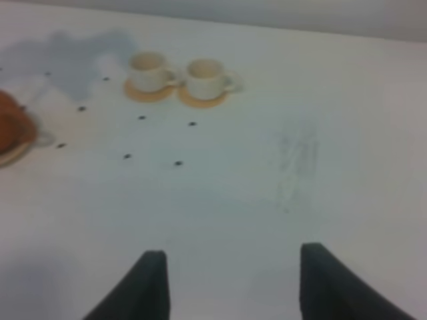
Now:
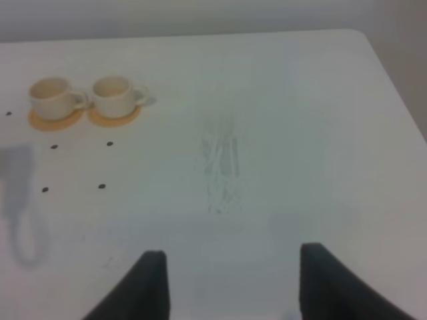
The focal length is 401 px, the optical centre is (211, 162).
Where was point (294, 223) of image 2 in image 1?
[364, 240]
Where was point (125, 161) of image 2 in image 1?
[203, 143]
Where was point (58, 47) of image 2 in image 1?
[161, 23]
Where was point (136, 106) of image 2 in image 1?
[224, 91]
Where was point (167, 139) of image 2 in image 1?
[247, 129]
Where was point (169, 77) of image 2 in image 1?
[262, 67]
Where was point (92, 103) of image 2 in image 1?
[183, 82]
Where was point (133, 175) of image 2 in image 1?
[209, 158]
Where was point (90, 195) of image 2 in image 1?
[166, 169]
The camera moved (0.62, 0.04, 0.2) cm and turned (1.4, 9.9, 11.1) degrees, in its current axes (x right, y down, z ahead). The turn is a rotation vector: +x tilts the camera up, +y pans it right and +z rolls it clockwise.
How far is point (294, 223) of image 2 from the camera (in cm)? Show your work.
Same point in image 1: (364, 240)
Lens distortion: small
Corrected for the turn = (364, 240) rotated by (-1.4, -9.9, -11.1) degrees = (302, 223)
Parallax in x = 302 - 294 = 8 px, too small to triangulate
Depth ≈ 35.6 cm
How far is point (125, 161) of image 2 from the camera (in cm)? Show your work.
Same point in image 1: (203, 143)
Lens distortion: small
Corrected for the turn = (203, 143) rotated by (-1.4, -9.9, -11.1) degrees = (131, 161)
Parallax in x = 131 - 125 = 6 px, too small to triangulate
Depth ≈ 42.5 cm
